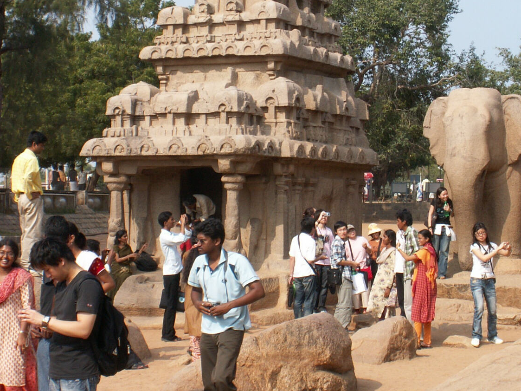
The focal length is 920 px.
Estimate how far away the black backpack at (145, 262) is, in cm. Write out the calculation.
Edges: (133, 261), (156, 261)
Actual size ≈ 32.1 cm
Size in the image = 156 − 133 = 23 px
Distance = focal length × actual size ÷ size in the image = 920 × 32.1 ÷ 23 = 1284.0 cm
